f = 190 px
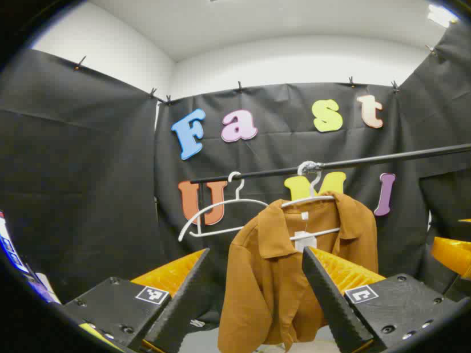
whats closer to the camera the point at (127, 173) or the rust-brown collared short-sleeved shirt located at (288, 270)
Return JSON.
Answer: {"result": "rust-brown collared short-sleeved shirt located at (288, 270)"}
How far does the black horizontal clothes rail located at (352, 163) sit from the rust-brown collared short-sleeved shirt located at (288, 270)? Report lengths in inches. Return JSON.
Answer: {"result_in": 11.4}
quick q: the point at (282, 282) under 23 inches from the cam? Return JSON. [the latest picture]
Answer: {"result": true}
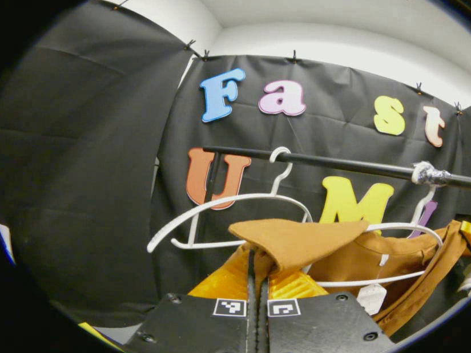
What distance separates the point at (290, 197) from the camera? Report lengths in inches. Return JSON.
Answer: {"result_in": 28.4}
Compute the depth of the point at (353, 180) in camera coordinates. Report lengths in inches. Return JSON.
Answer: {"result_in": 25.0}
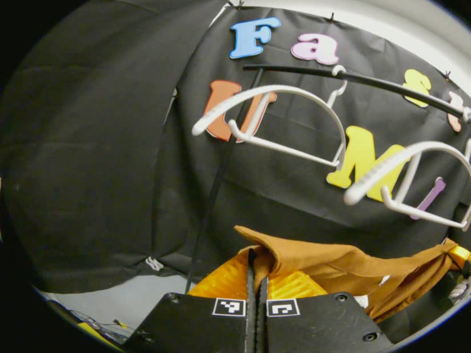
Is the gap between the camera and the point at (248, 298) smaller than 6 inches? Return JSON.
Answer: {"result": true}
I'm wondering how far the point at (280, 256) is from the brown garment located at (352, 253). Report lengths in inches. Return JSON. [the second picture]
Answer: {"result_in": 4.5}
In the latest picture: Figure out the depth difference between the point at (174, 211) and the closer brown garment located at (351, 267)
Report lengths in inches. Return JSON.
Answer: {"result_in": 32.2}
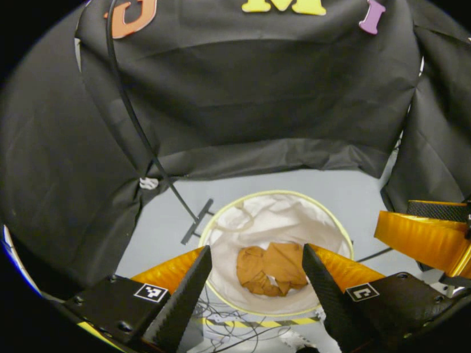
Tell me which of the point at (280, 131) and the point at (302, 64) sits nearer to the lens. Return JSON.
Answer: {"result": "point at (302, 64)"}
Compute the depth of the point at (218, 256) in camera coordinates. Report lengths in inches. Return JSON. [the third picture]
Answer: {"result_in": 38.2}
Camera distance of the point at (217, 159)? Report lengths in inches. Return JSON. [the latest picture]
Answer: {"result_in": 43.9}
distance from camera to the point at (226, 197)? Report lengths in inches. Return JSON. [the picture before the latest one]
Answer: {"result_in": 32.6}
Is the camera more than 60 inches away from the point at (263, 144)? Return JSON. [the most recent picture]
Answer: {"result": false}
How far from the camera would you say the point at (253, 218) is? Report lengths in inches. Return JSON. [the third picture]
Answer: {"result_in": 32.0}
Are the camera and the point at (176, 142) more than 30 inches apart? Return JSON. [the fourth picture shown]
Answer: {"result": true}
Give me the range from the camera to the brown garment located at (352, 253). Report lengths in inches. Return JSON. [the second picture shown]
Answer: {"result_in": 6.0}
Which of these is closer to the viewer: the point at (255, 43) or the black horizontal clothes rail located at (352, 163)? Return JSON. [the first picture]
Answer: {"result": "black horizontal clothes rail located at (352, 163)"}
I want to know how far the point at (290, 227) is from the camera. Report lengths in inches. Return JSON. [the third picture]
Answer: {"result_in": 30.0}
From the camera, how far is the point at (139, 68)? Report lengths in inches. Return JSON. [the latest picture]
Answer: {"result_in": 23.0}
